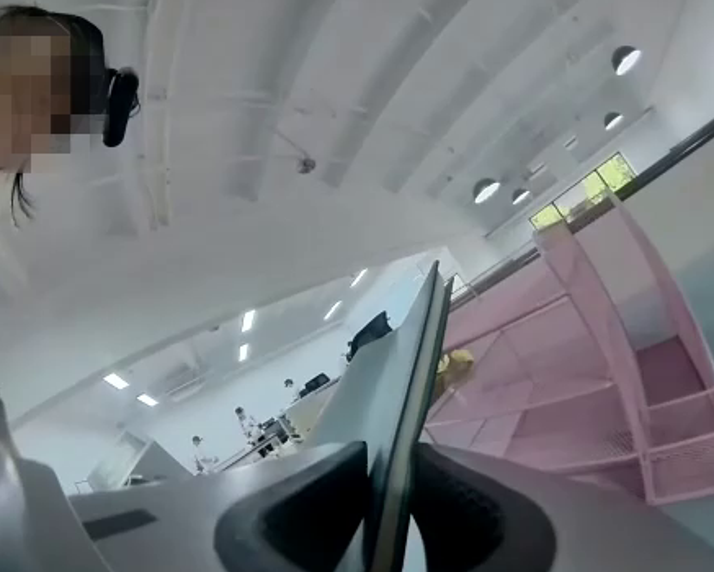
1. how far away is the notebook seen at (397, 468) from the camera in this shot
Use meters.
Somewhere near 0.09 m.
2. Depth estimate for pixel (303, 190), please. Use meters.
Approximately 3.54 m.
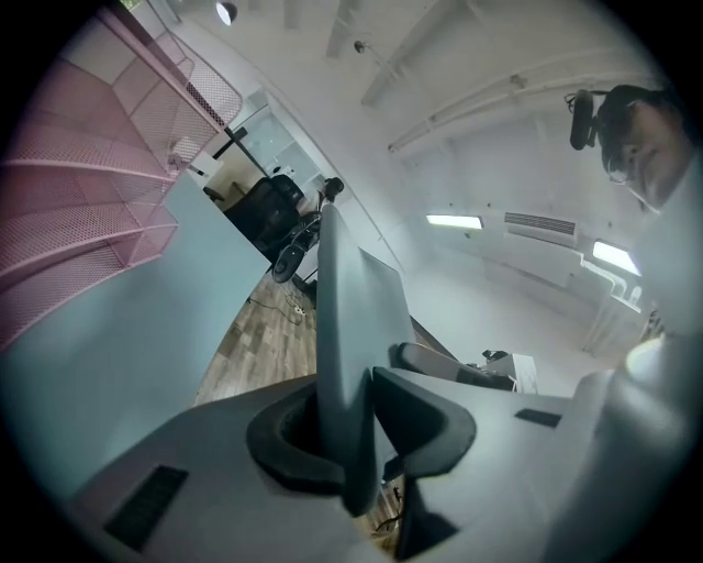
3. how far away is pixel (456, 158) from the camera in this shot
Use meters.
Somewhere near 2.05 m.
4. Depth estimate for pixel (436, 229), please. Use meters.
Approximately 3.51 m.
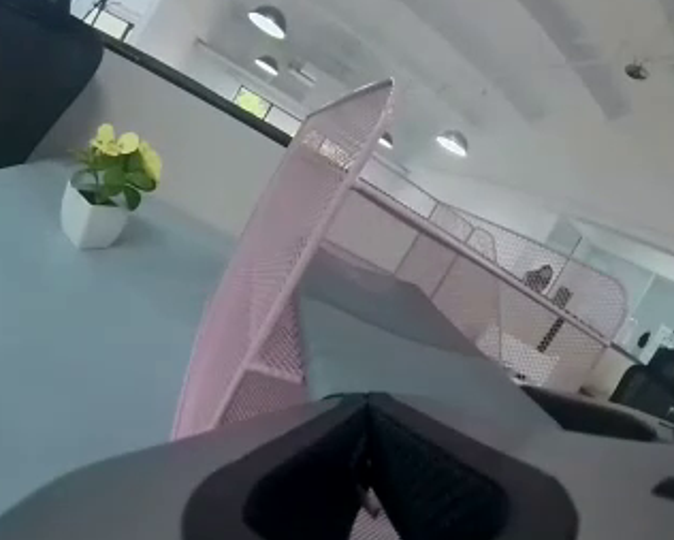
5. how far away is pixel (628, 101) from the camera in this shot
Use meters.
Somewhere near 2.43 m.
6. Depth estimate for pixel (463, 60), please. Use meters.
Approximately 3.46 m.
